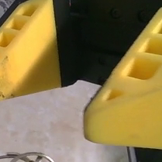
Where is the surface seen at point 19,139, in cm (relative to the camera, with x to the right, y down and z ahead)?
(-9.3, 8.9, 45.4)

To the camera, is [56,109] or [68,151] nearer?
[68,151]

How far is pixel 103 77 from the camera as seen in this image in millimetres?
203

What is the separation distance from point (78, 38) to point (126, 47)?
3.2 cm

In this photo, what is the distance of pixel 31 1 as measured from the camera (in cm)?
17.7

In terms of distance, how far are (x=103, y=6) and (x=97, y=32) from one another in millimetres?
16

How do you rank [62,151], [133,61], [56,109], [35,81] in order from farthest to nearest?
[56,109]
[62,151]
[35,81]
[133,61]

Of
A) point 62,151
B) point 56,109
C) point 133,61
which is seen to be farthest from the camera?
point 56,109

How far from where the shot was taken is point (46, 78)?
184mm

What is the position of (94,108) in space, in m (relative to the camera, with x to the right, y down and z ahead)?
(0.005, 0.010, 0.113)

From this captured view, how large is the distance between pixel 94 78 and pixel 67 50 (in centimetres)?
2.8

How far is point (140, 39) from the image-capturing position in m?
0.129

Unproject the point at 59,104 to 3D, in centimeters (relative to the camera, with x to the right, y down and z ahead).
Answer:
(-3.9, 4.1, 55.0)

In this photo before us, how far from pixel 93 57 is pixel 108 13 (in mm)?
31

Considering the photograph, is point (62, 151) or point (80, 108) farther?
point (80, 108)

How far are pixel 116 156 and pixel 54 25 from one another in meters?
0.365

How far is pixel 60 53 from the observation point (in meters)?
0.190

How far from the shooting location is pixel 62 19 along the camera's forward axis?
184mm

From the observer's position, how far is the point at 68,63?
19.9 centimetres

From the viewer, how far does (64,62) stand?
19.5 centimetres

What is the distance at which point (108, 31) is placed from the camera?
18.8cm

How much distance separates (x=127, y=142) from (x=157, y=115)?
0.050ft
